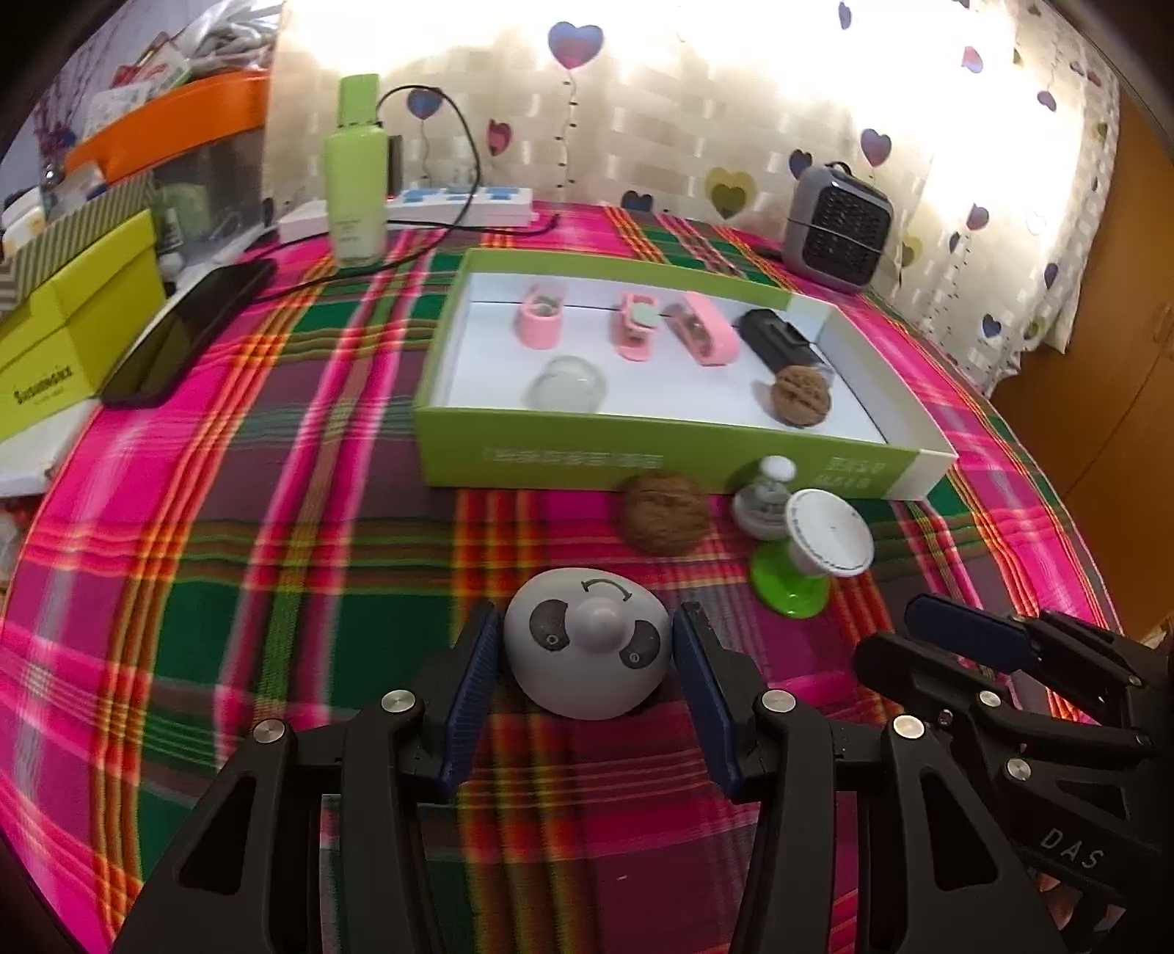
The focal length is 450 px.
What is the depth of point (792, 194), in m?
0.464
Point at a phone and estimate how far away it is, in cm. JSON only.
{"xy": [242, 279], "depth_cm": 22.5}
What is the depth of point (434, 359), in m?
0.147
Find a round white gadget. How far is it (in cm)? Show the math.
Location: (588, 641)
Endpoints: (504, 643), (670, 643)
Size in pixels = 670 − 504 = 166 px
True size ≈ 4.2 cm
Distance from the camera = focal length × true size ÷ size in pixels = 450 × 4.2 ÷ 166 = 11.4 cm
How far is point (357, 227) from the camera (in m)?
0.251
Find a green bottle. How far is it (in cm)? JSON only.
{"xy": [356, 150], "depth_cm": 20.9}
